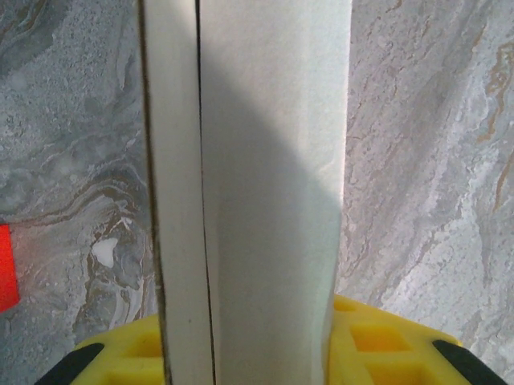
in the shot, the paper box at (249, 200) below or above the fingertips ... above
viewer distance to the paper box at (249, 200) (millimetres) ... 59
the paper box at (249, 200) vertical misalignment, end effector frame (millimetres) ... 45 up
